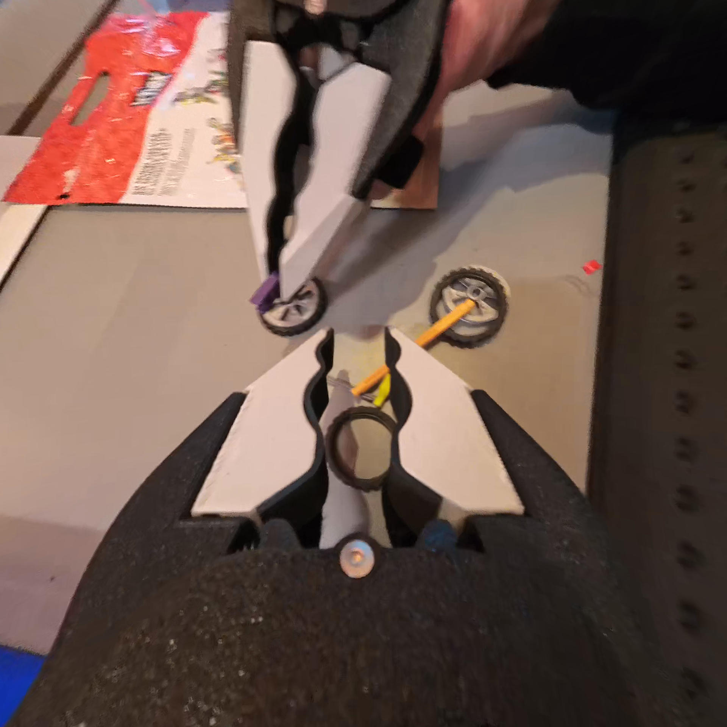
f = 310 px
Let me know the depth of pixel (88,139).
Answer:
269 mm
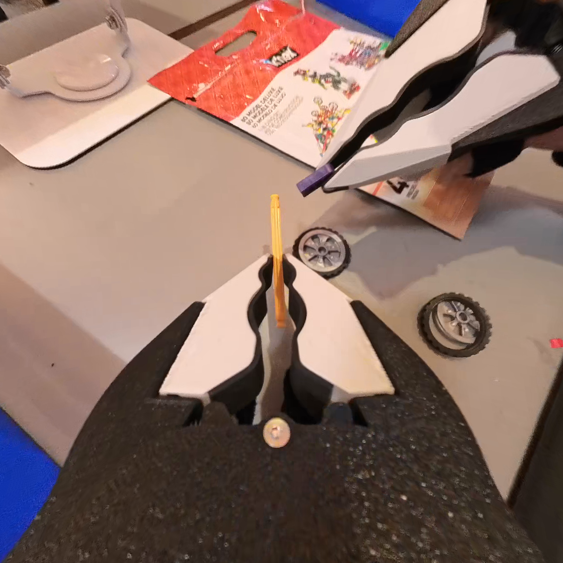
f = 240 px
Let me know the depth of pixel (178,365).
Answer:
70 mm
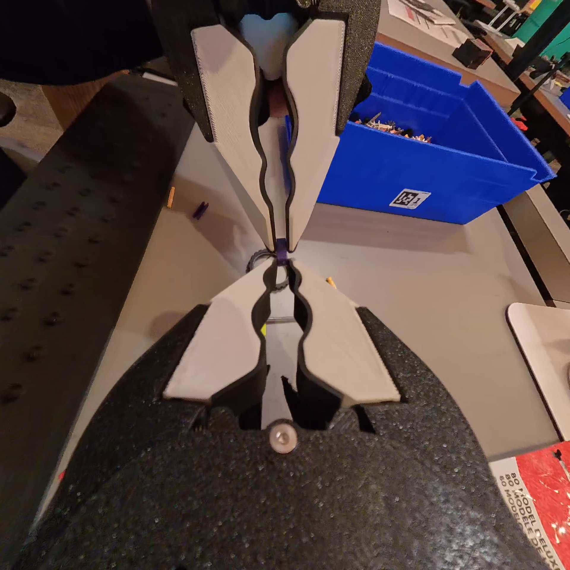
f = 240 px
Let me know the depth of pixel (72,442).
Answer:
147 mm
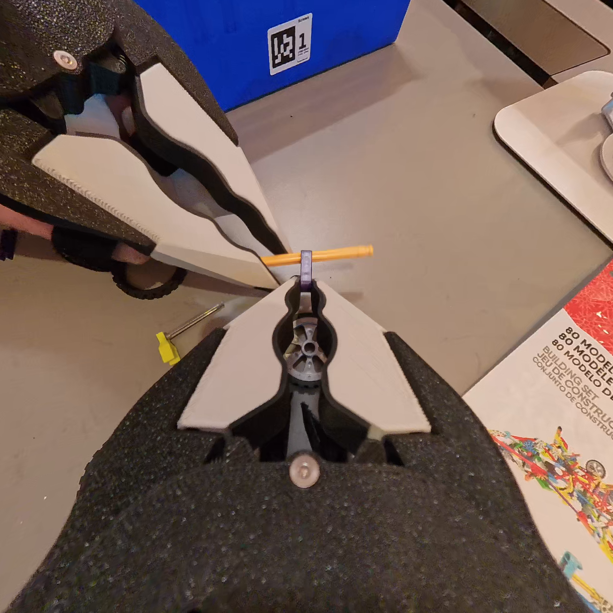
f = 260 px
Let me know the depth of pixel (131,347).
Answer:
157 mm
